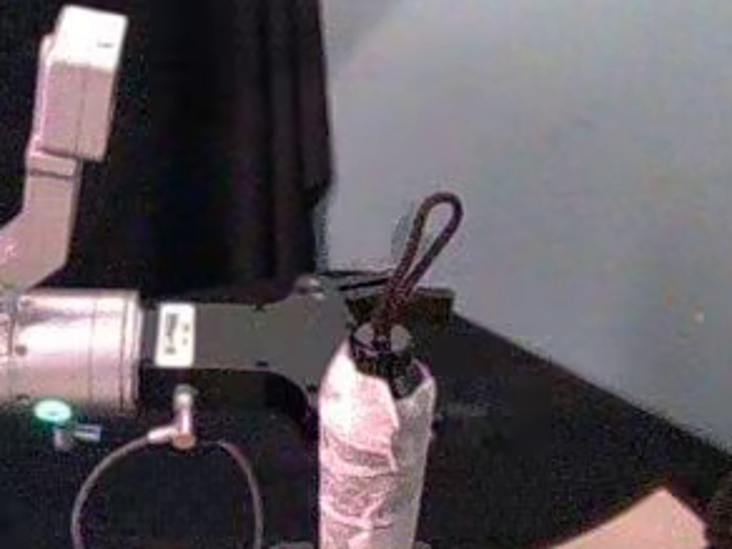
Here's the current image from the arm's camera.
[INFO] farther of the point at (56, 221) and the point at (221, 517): The point at (221, 517).
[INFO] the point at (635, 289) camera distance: 26.8 inches.
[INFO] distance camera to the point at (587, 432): 25.5 inches.
